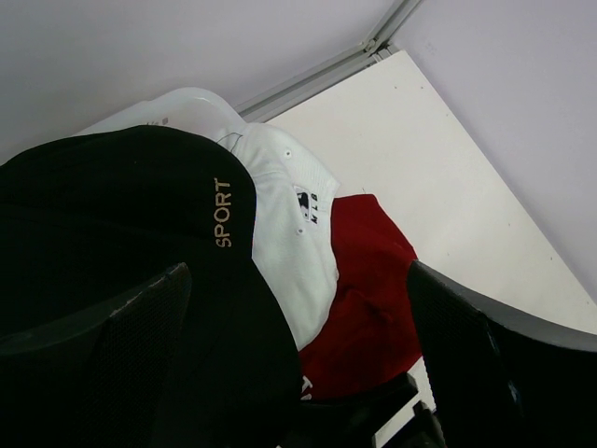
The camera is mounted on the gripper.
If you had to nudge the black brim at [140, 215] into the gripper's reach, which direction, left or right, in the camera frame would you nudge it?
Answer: right
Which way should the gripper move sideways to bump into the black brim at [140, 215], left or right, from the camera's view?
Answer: left
